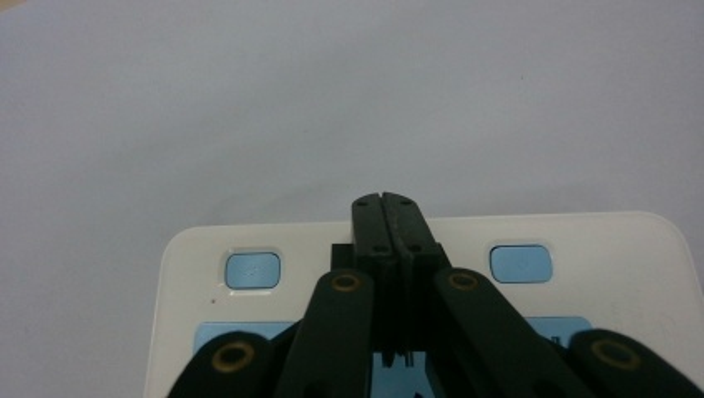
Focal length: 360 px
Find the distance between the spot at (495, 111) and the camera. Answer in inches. ~6.2 in
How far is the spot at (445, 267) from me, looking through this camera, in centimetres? ~8.0 cm
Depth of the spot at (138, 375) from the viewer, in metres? ~0.137 m
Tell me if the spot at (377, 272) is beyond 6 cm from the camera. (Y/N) Y
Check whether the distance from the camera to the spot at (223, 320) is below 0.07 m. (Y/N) N
